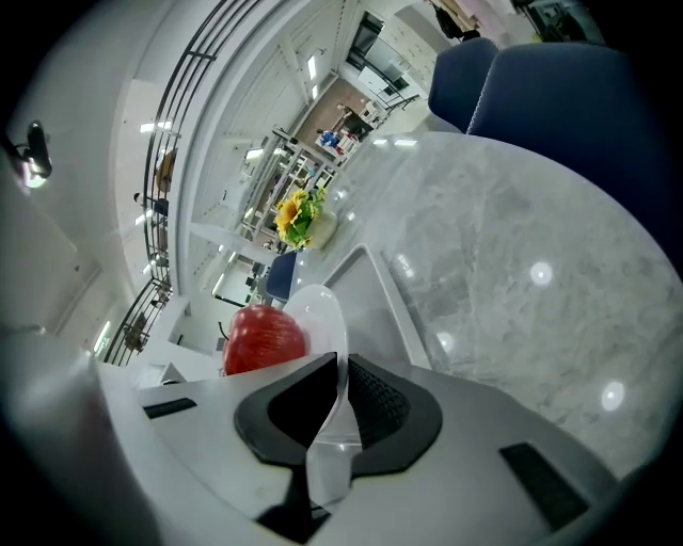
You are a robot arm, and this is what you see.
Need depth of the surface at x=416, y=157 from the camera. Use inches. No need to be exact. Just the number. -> 11
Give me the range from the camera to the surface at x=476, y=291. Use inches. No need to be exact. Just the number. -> 5
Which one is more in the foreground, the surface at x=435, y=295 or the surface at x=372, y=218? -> surface at x=435, y=295
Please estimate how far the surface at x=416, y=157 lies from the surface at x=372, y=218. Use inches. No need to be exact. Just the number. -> 6
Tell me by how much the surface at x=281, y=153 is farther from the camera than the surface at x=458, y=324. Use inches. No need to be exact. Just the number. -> 76
